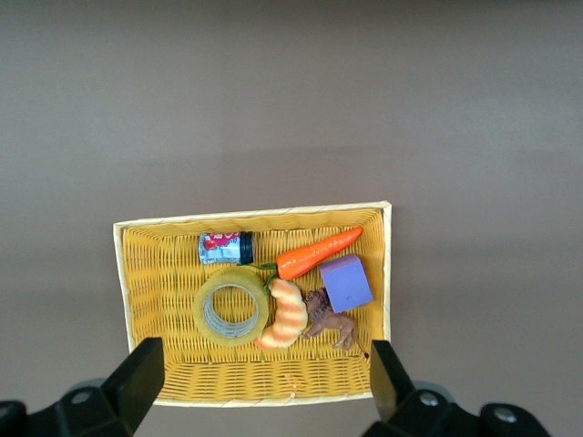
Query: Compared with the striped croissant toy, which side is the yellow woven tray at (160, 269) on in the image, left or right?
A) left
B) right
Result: A
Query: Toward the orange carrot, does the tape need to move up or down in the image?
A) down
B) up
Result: B
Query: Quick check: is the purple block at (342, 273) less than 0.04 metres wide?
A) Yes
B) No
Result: B
